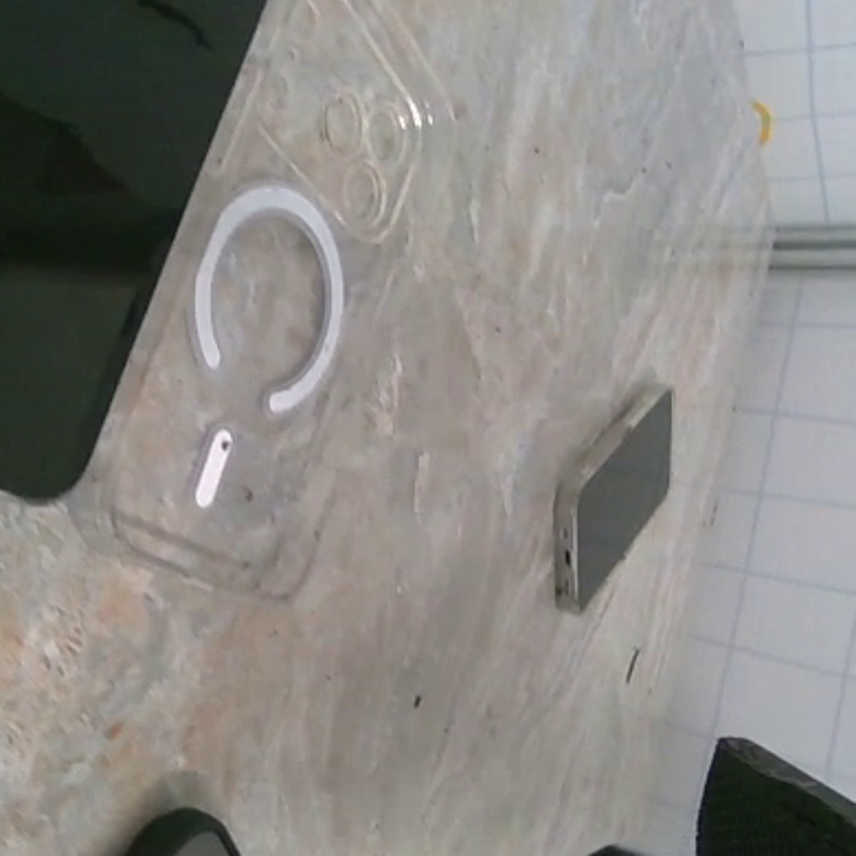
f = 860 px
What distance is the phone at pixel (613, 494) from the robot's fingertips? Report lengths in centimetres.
37.5
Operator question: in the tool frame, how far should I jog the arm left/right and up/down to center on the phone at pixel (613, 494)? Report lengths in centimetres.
right: 14.7 / down: 12.9
